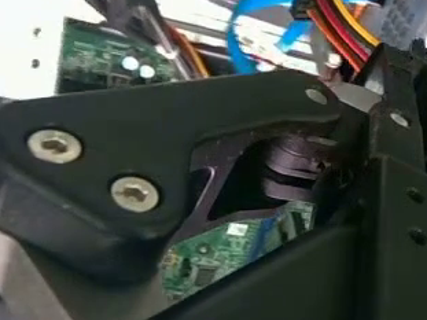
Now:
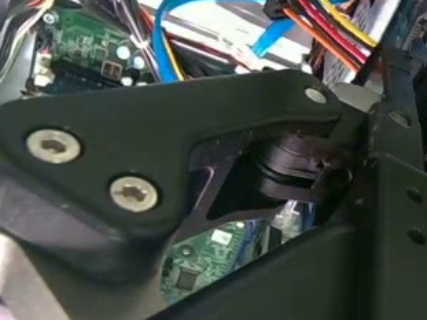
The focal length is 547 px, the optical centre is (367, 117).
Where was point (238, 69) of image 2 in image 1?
[260, 65]
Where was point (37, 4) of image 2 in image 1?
hidden
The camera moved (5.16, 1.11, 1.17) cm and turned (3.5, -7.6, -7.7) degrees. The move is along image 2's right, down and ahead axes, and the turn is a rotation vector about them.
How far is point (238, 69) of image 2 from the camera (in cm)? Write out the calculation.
In image 1: (260, 65)
Lens distortion: small
Corrected for the turn = (260, 65) rotated by (-3.5, 7.6, 7.7) degrees = (339, 90)
Parallax in x = 339 - 238 = 101 px
Pixels from centre = 339 - 367 = -28 px
Depth = (focal length × move right - pixels from centre × move ahead) / parallax = (547 × 5.16 - (-28) × 1.17) / 101 = (2822.52 - (-32.76)) / 101 = 2855.28 / 101 = 28.3 cm
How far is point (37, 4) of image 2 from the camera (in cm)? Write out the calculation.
In image 1: hidden, so can't triangulate
Depth ≈ 28.1 cm
